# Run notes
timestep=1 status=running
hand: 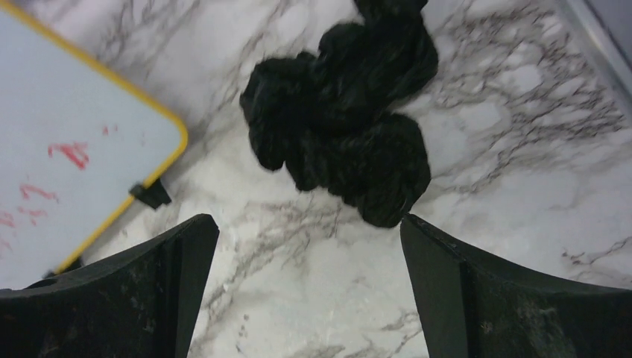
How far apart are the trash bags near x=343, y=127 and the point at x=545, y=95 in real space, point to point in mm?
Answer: 171
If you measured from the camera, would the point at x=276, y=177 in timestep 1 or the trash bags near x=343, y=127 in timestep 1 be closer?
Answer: trash bags near x=343, y=127 in timestep 1
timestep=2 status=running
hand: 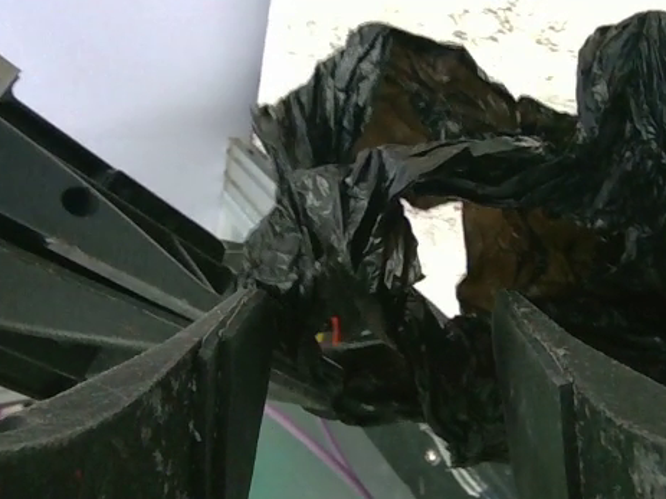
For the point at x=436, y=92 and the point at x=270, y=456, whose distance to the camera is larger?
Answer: point at x=270, y=456
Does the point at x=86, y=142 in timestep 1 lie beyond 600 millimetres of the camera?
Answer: no
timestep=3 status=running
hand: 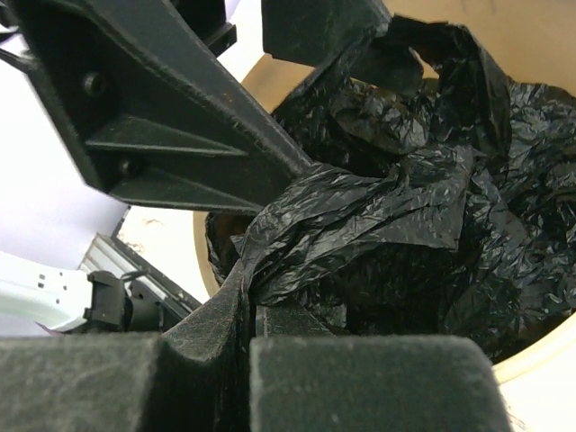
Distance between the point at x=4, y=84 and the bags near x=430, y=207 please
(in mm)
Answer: 719
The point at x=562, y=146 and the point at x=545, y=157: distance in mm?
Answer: 8
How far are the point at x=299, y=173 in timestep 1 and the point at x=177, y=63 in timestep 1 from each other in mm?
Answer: 200
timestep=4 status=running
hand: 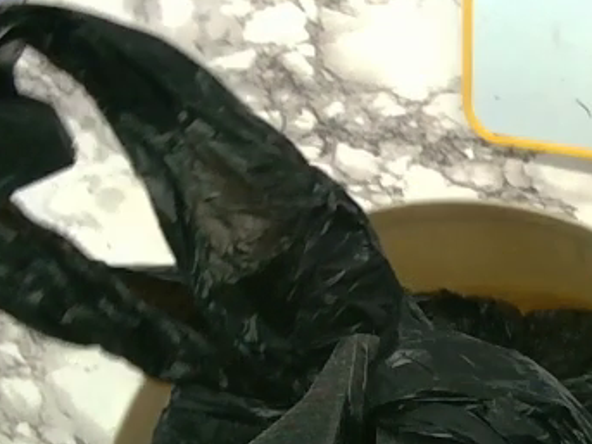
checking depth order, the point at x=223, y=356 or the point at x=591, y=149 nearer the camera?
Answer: point at x=223, y=356
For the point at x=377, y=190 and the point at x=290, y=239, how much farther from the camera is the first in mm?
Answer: 369
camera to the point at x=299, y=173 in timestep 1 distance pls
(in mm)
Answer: 238
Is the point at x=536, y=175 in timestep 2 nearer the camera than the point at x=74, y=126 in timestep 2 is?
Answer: yes
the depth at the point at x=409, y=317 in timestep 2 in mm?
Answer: 141
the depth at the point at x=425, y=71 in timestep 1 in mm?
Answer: 251
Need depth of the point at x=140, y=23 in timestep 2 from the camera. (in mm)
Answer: 675
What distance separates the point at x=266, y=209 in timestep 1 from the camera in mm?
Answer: 317
